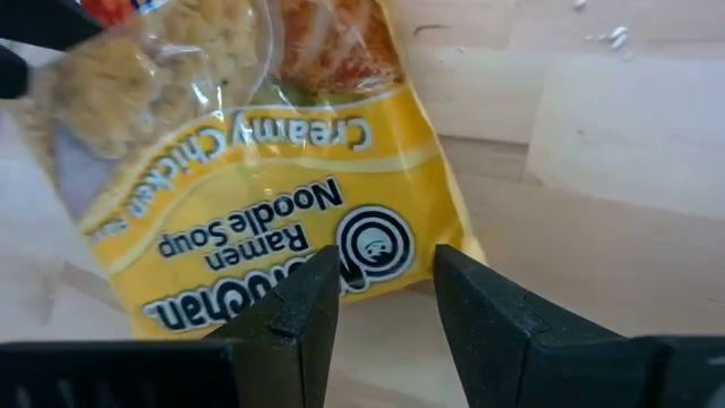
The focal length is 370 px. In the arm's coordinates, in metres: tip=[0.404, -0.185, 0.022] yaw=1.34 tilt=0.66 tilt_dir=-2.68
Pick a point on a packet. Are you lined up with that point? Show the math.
Packet: pixel (242, 145)
Where the gripper would land, going straight down: (396, 265)
Offset right in the picture ~ -0.041 m
Offset up in the picture ~ 0.036 m
Picture right, in the arm's axes = (cos(yaw), sin(yaw)) = (cos(1.34), sin(1.34)) = (0.229, 0.973)
Picture up, in the arm's axes = (-sin(yaw), cos(yaw)) = (-0.973, 0.229)
Move = offset right * picture right + offset up * picture up = -0.041 * (0.229, 0.973) + 0.036 * (-0.973, 0.229) = (-0.044, -0.032) m
New position = tip + move = (0.404, -0.185) + (-0.044, -0.032) = (0.360, -0.217) m
Length of the move = sqrt((-0.044)**2 + (-0.032)**2) = 0.054 m
Lined up (within 0.02 m)? 0.054 >= 0.02, so no
